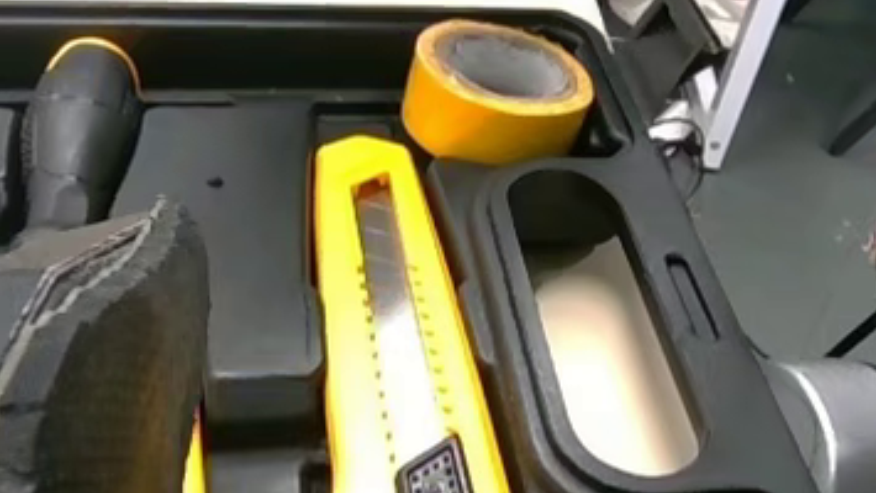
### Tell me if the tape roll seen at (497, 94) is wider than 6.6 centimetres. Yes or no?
No.

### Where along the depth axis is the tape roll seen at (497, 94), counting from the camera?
24.0 centimetres.

